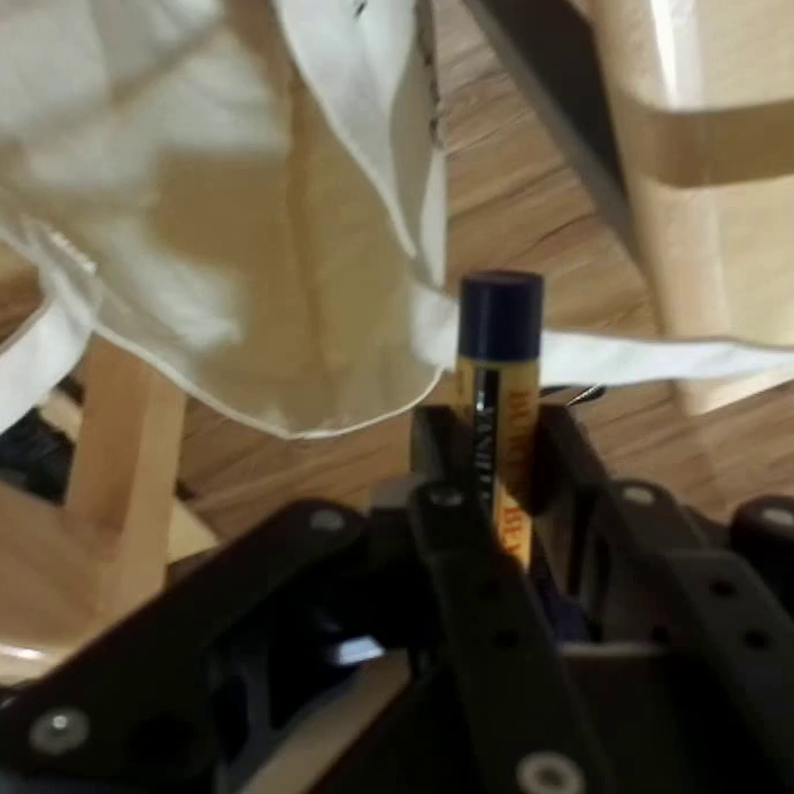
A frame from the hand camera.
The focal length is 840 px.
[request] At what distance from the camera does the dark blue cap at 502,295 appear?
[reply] It's roughly 15.8 cm from the lens.
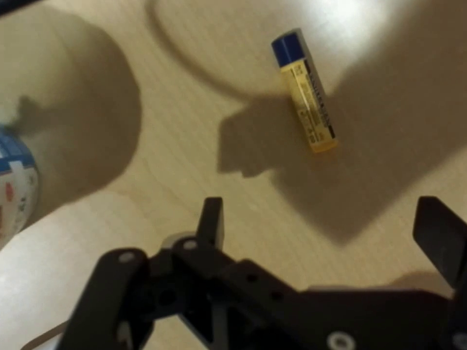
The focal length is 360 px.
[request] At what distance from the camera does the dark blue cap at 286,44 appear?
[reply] It's roughly 19.1 cm from the lens.
